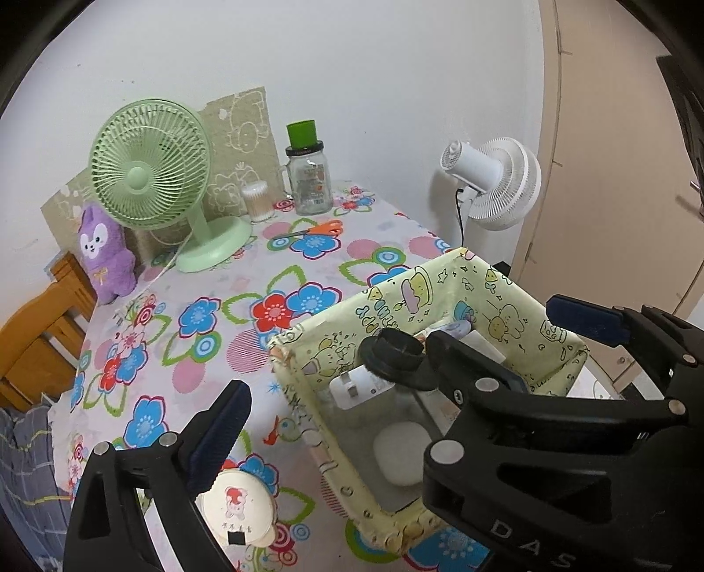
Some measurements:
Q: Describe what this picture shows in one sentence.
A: A black gripper reaches over a table with a floral cloth, where an open patterned box holds various items and a green fan, a purple plush toy and a jar stand toward the back.
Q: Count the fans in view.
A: Two fans
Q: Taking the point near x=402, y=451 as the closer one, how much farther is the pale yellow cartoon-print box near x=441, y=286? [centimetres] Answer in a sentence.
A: Subtracting the depth of the point near x=402, y=451 from that of the pale yellow cartoon-print box near x=441, y=286 gives 5.4 cm.
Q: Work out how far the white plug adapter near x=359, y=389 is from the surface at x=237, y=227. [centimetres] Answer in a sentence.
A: Measured in 3D, the distance from the white plug adapter near x=359, y=389 to the surface at x=237, y=227 is 43.0 cm.
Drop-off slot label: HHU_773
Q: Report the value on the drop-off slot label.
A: The drop-off slot label is HHU_773.
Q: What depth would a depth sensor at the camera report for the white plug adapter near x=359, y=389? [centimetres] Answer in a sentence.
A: Seen from the camera, the white plug adapter near x=359, y=389 lies at a depth of 18.9 cm.
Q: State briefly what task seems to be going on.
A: Handling a black object at the box
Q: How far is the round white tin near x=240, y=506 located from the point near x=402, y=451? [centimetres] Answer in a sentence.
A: The distance from the round white tin near x=240, y=506 to the point near x=402, y=451 is 15.0 cm.
